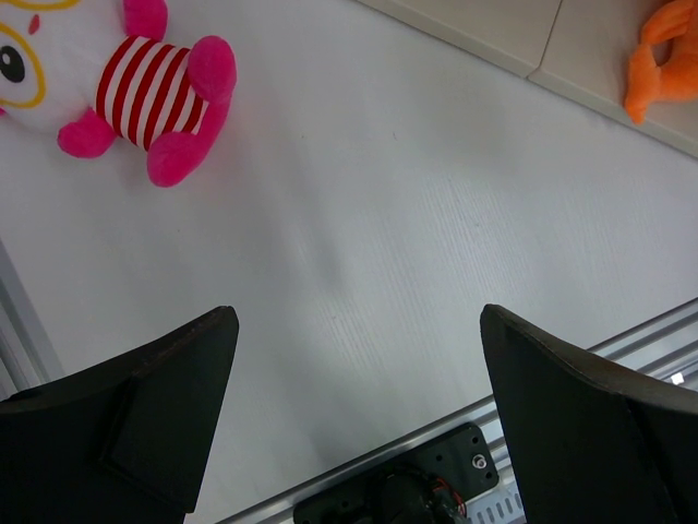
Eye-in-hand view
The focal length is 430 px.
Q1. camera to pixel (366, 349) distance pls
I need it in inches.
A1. Approx. 16.0 in

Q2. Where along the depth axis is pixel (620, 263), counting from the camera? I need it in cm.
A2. Approx. 44.4 cm

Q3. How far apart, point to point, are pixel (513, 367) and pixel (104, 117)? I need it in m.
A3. Approx. 0.332 m

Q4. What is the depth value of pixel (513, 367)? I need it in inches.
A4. Approx. 4.6 in

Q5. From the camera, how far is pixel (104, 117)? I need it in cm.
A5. Approx. 31.4 cm

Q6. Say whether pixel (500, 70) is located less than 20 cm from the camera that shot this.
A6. Nope

